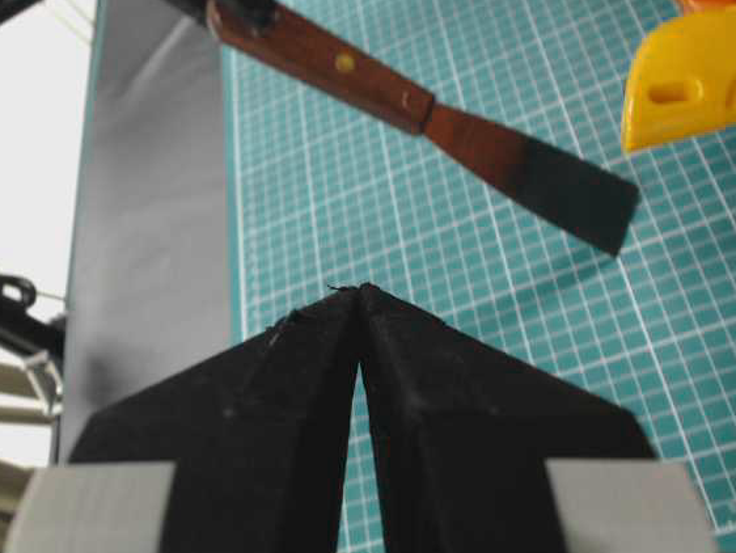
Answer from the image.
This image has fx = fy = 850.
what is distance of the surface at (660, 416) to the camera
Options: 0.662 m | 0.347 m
0.347 m
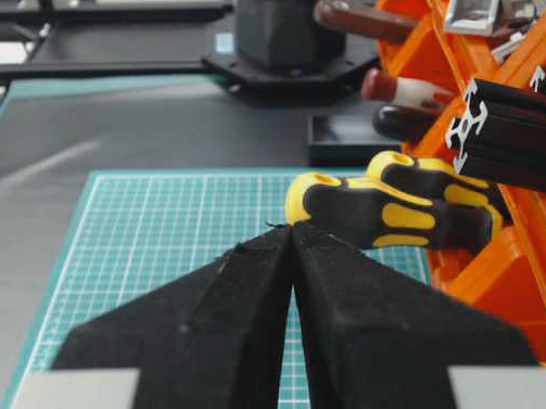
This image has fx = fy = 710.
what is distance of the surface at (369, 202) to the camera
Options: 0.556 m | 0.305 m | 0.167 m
0.305 m
